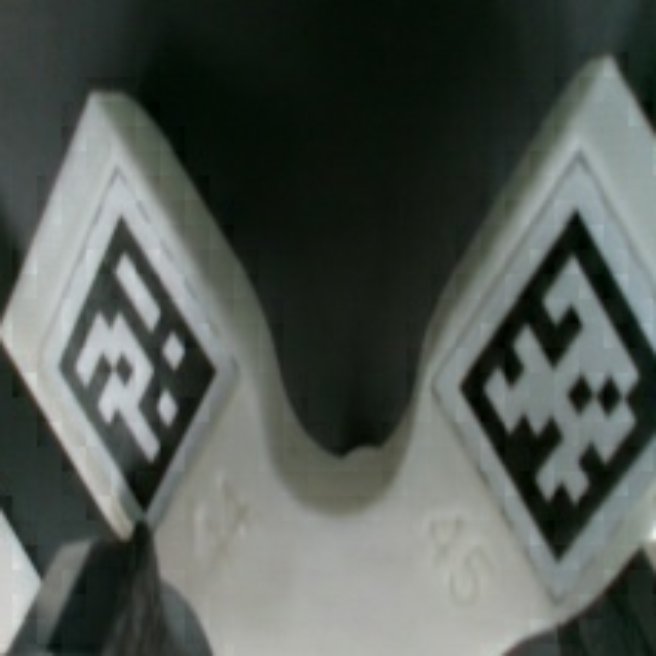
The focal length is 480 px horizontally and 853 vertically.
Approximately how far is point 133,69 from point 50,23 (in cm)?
1.4

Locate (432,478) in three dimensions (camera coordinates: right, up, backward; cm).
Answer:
(1.4, -1.1, -6.5)

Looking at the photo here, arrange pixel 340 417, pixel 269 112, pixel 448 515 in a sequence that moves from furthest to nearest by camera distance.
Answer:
pixel 340 417 → pixel 269 112 → pixel 448 515

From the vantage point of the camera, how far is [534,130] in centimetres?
8.4

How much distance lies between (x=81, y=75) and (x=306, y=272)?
4.5 cm

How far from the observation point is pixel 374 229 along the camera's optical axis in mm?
94

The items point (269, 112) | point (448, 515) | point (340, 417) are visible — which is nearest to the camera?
point (448, 515)

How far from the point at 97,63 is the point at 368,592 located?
0.221ft

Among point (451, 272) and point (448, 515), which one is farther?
point (451, 272)

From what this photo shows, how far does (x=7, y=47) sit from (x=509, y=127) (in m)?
0.088

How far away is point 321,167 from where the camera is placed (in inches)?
3.53

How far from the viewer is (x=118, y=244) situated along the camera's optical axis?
0.225 ft

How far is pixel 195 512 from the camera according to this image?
0.241ft

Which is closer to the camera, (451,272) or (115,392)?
(115,392)

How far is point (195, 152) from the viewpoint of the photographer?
90 mm

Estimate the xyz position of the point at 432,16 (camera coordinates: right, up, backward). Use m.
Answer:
(0.017, 0.028, -0.078)

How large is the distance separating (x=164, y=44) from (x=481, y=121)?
0.055 metres

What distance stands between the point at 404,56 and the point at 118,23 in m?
0.048

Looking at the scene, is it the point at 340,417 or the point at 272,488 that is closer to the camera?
the point at 272,488

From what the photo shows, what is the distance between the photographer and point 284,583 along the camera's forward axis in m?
0.073

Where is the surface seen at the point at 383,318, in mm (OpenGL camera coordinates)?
(12, 1, -102)

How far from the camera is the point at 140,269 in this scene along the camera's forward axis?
6.9 cm

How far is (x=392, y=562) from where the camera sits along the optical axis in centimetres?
6.8
